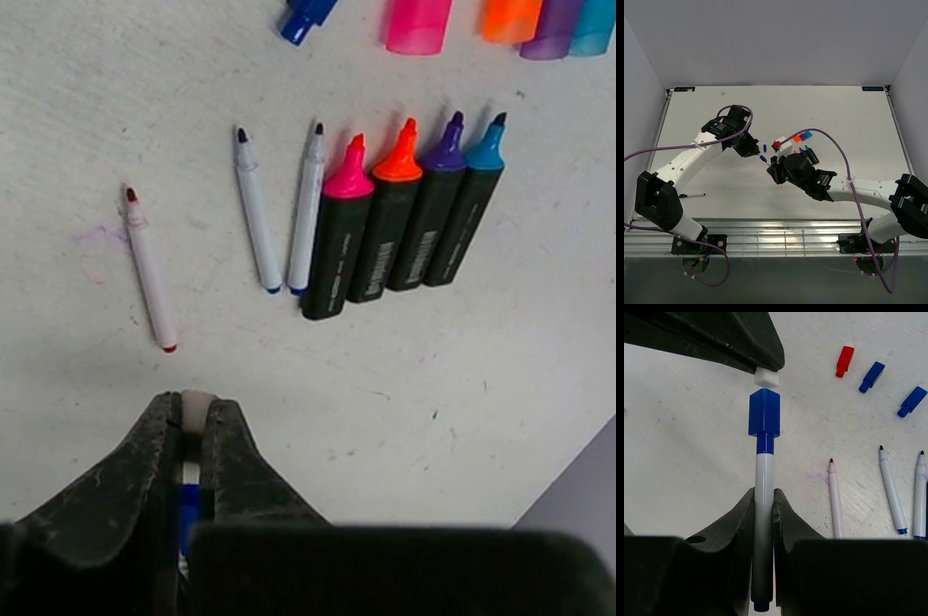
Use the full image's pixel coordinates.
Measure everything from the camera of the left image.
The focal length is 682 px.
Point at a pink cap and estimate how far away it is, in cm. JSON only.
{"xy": [419, 11], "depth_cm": 27.3}
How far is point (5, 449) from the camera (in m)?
0.326
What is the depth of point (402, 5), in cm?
27.5
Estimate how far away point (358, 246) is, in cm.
33.5
